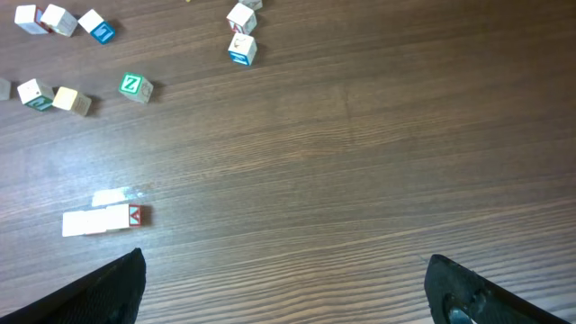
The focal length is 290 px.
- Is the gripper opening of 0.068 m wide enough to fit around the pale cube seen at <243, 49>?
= Yes.
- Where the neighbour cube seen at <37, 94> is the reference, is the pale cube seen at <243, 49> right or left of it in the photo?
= right
